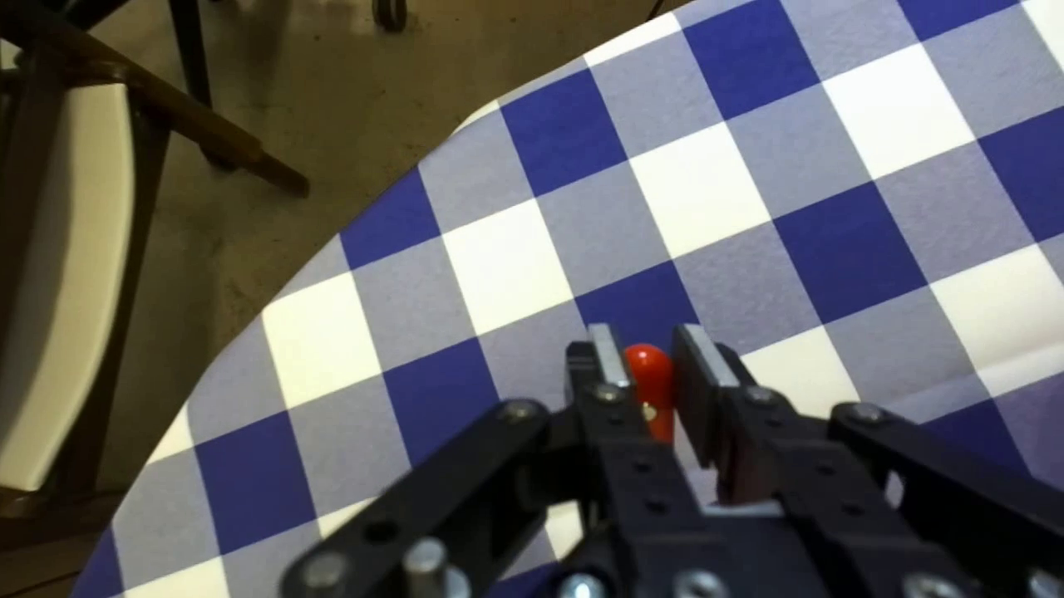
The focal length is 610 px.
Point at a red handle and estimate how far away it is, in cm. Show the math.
Position in the image: (648, 365)
Edges: (643, 344), (674, 438)
Span in the image = sqrt((674 - 643)**2 + (438 - 344)**2) = 99 px
Actual span ~ 2.6 cm
Depth = focal length * actual span / span in the image = 610 * 2.6 / 99 = 16.0 cm
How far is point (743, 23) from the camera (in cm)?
24.7
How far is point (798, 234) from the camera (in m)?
0.23
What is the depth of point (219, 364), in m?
0.25
